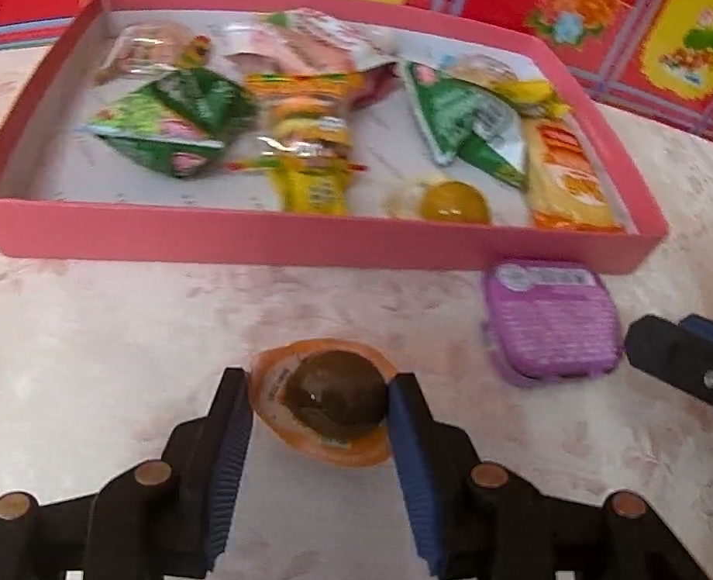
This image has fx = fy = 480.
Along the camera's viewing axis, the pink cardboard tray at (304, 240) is 15 cm out.
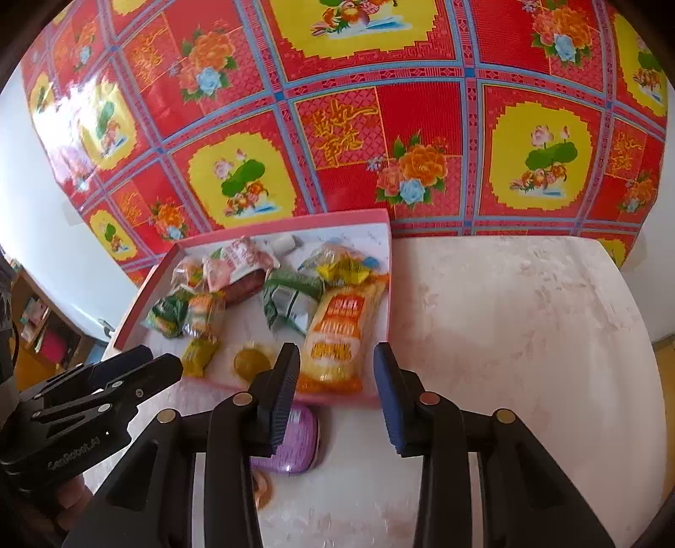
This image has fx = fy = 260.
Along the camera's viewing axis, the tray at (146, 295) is 25 cm out.
